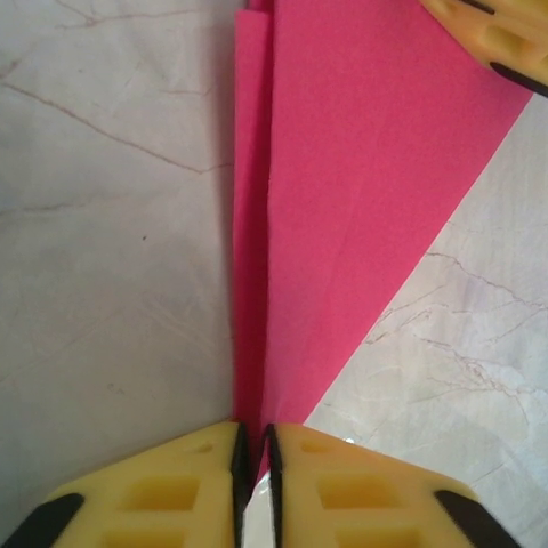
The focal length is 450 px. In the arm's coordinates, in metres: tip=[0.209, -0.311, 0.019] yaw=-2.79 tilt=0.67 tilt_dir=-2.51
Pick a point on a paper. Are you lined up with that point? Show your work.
Paper: at (352, 182)
Spot straight below the gripper: (253, 442)
Error right in the image ≈ 0.025 m
Error up in the image ≈ 0.053 m
Image right, in the arm's axes = (cos(yaw), sin(yaw)) = (cos(-2.79), sin(-2.79)) = (-0.939, -0.344)
Image up, in the arm's axes = (-sin(yaw), cos(yaw)) = (0.344, -0.939)
Move = error right · image right + error up · image up = 0.025 · (-0.939, -0.344) + 0.053 · (0.344, -0.939) = (-0.005, -0.058) m
Goal = tip + move = (0.209, -0.311) + (-0.005, -0.058) = (0.204, -0.369) m
Distance to move = √((-0.005)² + (-0.058)²) = 0.058 m
Lined up (within 0.02 m)? 0.058 ≥ 0.02, so no
